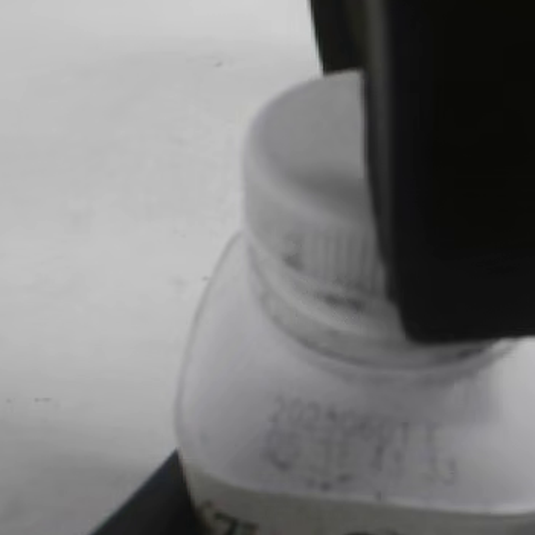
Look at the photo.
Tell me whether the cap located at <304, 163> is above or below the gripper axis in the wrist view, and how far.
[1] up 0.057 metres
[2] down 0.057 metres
1
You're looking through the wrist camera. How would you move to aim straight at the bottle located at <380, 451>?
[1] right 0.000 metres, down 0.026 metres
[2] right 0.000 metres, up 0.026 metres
2
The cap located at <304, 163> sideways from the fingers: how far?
left 0.009 metres
